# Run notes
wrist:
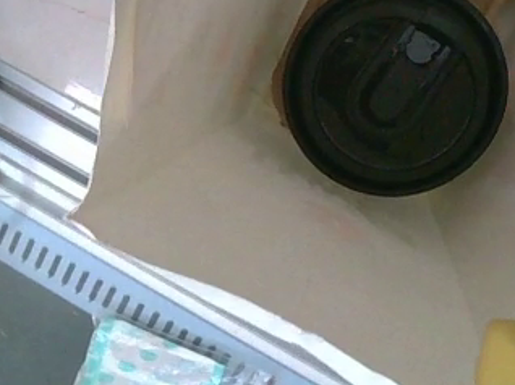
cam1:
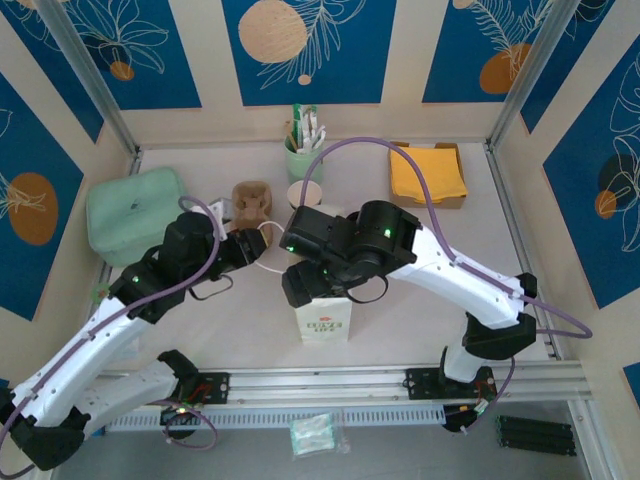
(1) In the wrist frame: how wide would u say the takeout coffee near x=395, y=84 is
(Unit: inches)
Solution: 3.5
